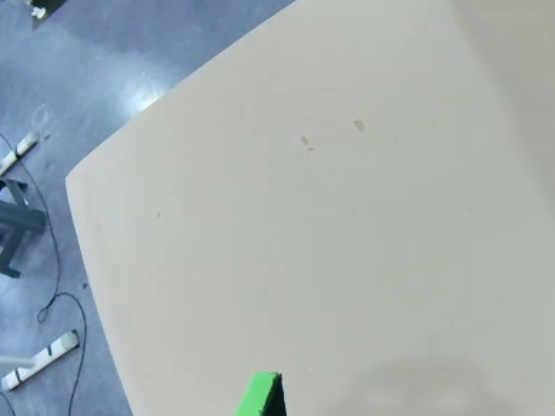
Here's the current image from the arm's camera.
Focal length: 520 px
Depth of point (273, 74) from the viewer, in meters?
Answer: 0.558 m.
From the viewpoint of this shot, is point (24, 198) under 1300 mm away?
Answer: No.
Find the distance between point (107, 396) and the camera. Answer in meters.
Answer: 1.642 m.
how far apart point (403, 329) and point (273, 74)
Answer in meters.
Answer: 0.306 m.
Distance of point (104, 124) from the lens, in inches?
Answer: 77.1 in.
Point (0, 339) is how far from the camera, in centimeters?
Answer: 198.3 cm.
